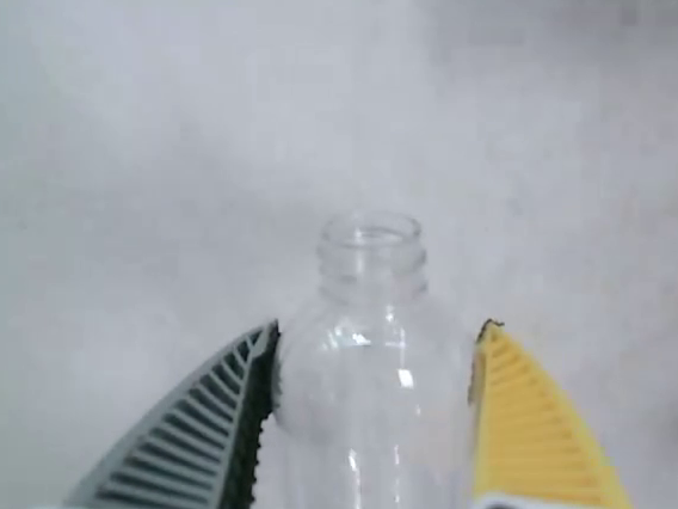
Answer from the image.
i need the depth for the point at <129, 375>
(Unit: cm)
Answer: ~20.0 cm.
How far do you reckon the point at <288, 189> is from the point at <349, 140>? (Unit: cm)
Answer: ~2.6 cm.
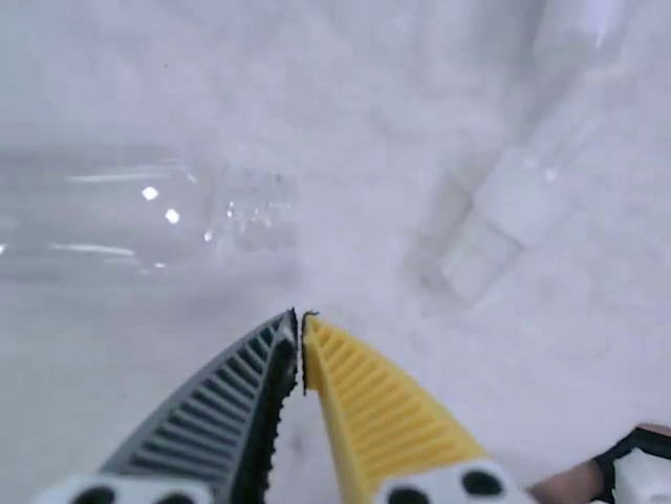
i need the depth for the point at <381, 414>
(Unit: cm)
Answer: ~9.9 cm.
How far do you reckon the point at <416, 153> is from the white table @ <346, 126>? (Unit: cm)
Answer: ~2.2 cm.
